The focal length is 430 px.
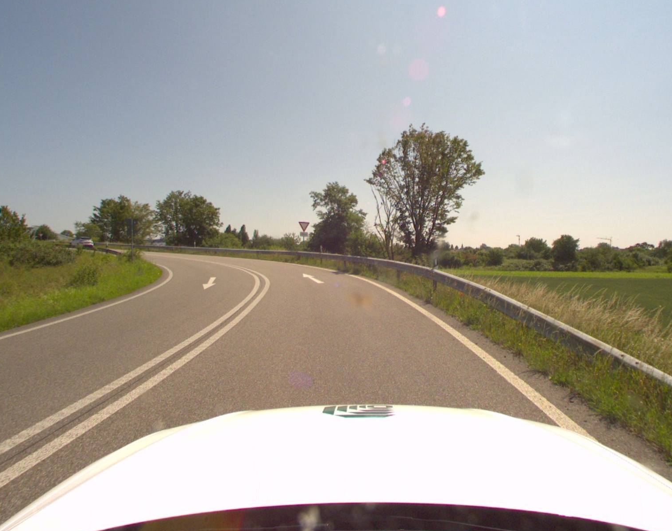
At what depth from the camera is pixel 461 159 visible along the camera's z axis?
74.2ft

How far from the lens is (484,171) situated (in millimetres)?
23673

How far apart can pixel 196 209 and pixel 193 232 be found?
9.83 ft

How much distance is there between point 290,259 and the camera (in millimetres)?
31360

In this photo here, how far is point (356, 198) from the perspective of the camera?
34676mm

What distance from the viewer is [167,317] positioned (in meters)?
9.35

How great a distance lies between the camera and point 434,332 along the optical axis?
278 inches

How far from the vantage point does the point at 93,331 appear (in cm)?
820

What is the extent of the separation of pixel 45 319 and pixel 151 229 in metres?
63.2

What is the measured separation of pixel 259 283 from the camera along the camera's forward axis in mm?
16391

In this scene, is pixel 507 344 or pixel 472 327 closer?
pixel 507 344

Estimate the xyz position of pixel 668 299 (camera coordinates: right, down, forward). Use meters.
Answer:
(25.04, 2.51, 31.46)

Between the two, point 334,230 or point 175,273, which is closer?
point 175,273

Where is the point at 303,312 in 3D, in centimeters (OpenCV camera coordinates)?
(-69, 100, 953)

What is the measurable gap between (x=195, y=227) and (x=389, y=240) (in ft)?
116

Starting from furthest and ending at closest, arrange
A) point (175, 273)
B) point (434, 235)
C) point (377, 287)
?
point (434, 235)
point (175, 273)
point (377, 287)

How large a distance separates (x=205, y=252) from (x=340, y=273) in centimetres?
3111

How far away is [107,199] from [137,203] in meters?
8.80

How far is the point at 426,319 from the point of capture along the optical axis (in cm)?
829

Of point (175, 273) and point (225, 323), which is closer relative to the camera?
point (225, 323)

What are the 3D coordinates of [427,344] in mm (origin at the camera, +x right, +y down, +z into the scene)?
(1365, 1127, 6323)

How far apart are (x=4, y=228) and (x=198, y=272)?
35996 mm

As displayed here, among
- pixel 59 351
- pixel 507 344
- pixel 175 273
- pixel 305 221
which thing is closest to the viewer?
pixel 507 344
